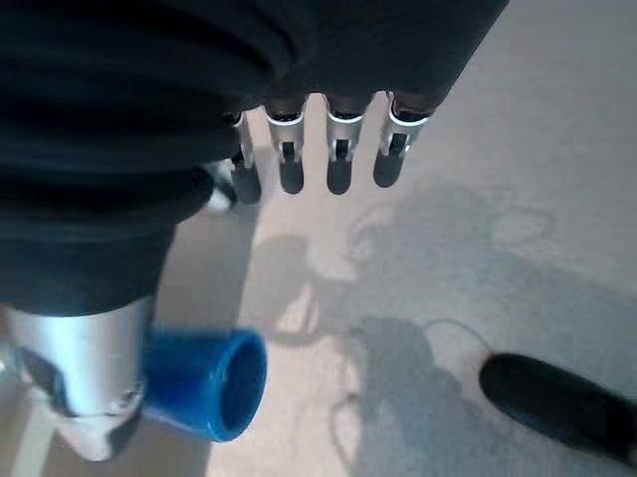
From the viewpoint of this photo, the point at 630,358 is 372 mm away.
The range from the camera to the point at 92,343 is 121 mm.
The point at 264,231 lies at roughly 492 mm from the camera.
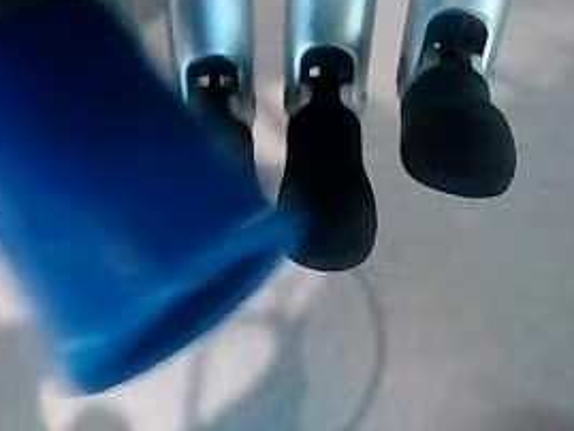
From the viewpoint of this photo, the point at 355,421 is 434 mm away.
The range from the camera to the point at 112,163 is 68 mm.
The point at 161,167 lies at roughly 69 mm from the camera.
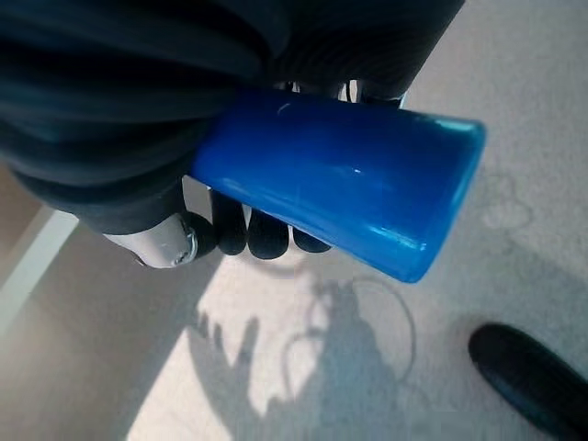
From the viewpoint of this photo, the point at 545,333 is 335 mm away.
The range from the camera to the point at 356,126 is 64 mm.
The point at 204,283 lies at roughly 364 mm from the camera.
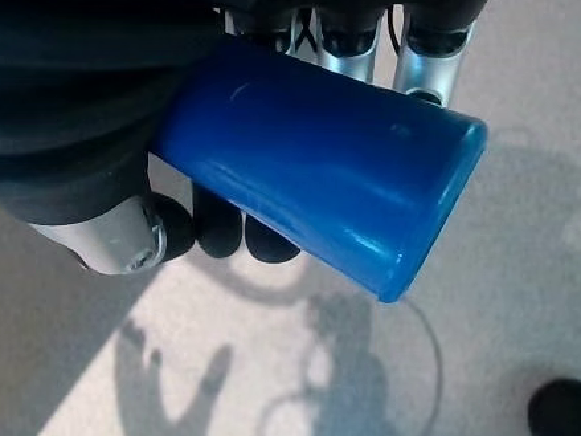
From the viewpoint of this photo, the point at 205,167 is 85 mm away.
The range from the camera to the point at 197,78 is 86 mm.
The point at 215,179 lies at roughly 85 mm from the camera.
